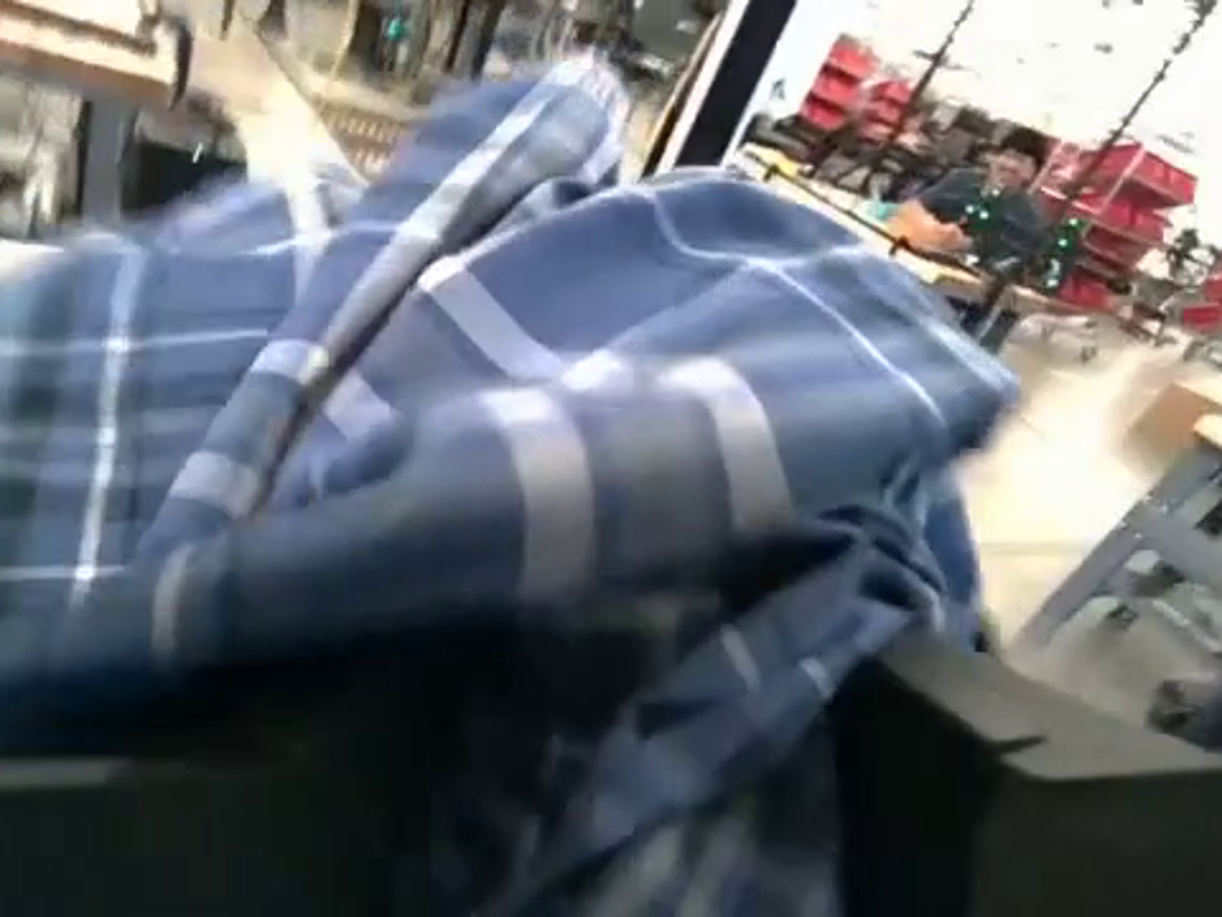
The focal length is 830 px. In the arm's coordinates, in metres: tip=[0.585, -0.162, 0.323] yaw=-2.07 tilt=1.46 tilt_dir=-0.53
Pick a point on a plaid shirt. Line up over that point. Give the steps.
Plaid shirt: pixel (719, 587)
Going straight down, the gripper lands at: (588, 600)
Offset right in the image: about 0.002 m
Offset up in the image: about -0.026 m
Image right, in the arm's axes = (cos(yaw), sin(yaw)) = (cos(-2.07), sin(-2.07)) = (-0.479, -0.878)
Image up, in the arm's axes = (-sin(yaw), cos(yaw)) = (0.878, -0.479)
Move = offset right * image right + offset up * image up = 0.002 * (-0.479, -0.878) + (-0.026) * (0.878, -0.479) = (-0.024, 0.011) m
Target = tip + move = (0.585, -0.162) + (-0.024, 0.011) = (0.561, -0.151) m
Distance to move = sqrt((-0.024)^2 + 0.011^2) = 0.026 m
Lined up before moving (within 0.02 m)? 0.026 >= 0.02, so no
